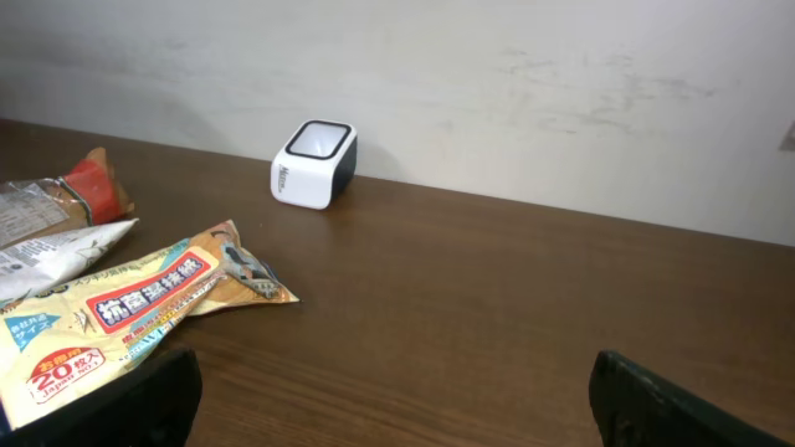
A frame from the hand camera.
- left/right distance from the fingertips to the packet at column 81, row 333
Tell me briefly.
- Roughly 217 millimeters left.
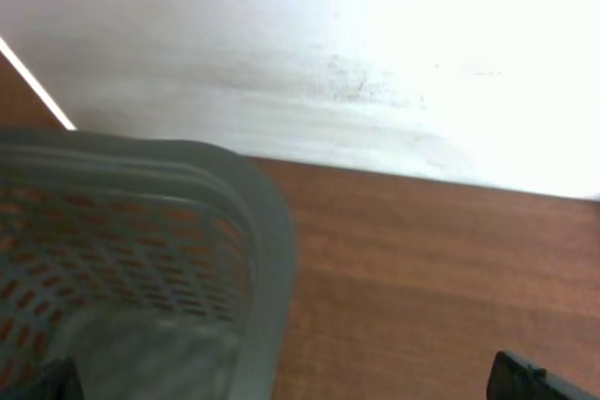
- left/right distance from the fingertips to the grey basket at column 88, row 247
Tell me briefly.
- Roughly 158 millimeters left.
